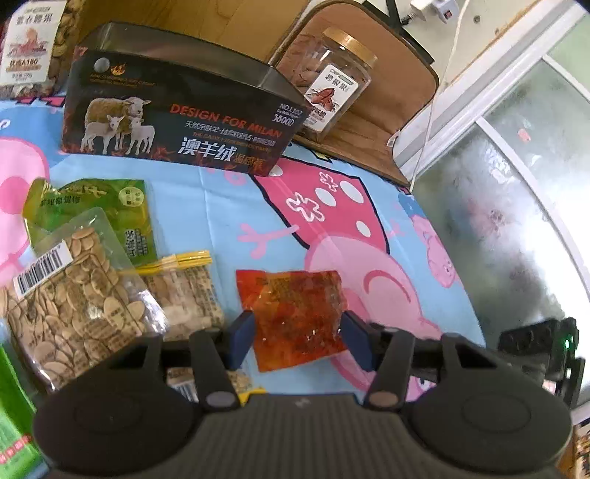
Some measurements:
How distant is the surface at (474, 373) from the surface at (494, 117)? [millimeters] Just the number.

647

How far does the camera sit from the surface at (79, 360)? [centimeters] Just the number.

8.2

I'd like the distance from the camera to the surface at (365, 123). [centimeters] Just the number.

53.3

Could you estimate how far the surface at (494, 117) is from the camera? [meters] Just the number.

0.452

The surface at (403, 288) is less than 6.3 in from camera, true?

no

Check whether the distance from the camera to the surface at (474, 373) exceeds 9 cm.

no

